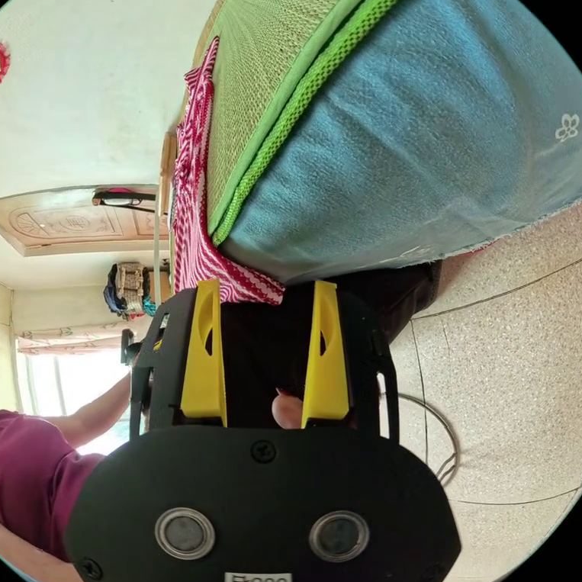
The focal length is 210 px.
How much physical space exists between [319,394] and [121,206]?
180.1 centimetres

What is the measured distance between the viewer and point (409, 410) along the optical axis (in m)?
0.54

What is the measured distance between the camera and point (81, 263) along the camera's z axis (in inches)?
69.55

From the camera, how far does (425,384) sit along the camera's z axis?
1.661ft

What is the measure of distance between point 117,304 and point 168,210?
1.64m

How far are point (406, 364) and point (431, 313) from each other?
166mm

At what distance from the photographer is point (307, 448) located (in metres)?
0.05

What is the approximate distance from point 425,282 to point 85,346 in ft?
12.16

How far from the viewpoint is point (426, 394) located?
0.50 metres

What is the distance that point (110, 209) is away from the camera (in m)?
1.29

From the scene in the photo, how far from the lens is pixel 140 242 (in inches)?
77.19

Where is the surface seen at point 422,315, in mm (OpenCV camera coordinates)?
(359, 66, 524)

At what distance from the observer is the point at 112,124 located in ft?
2.15

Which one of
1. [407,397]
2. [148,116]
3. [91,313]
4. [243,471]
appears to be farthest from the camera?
[91,313]

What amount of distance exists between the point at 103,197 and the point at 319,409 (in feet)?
5.86

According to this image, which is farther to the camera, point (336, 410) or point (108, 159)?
point (108, 159)

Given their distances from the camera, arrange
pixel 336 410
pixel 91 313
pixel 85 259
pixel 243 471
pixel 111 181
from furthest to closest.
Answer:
pixel 91 313
pixel 85 259
pixel 111 181
pixel 336 410
pixel 243 471

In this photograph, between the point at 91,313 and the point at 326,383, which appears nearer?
the point at 326,383

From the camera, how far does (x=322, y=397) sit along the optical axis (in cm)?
6.6

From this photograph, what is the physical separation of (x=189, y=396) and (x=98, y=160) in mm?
1592

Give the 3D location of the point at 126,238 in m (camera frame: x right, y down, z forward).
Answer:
(-1.751, -0.567, 1.824)

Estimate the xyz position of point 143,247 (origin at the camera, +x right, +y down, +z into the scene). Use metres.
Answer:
(-1.622, -0.482, 1.978)

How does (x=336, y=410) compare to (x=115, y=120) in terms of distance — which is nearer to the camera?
(x=336, y=410)
